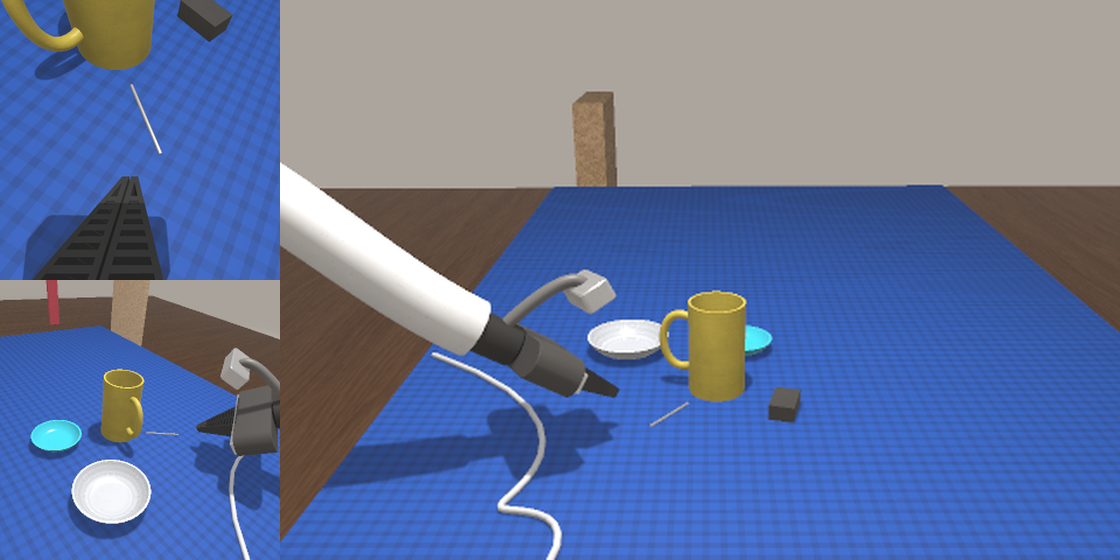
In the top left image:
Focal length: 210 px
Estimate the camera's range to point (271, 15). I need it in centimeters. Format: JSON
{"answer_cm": 22.7}
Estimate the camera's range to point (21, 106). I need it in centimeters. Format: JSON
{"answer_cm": 17.5}
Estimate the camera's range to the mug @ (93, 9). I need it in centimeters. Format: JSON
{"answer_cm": 13.9}
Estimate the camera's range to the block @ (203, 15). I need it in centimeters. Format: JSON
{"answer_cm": 19.5}
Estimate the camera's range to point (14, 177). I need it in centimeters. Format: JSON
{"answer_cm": 15.4}
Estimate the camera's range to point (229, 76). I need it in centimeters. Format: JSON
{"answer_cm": 19.1}
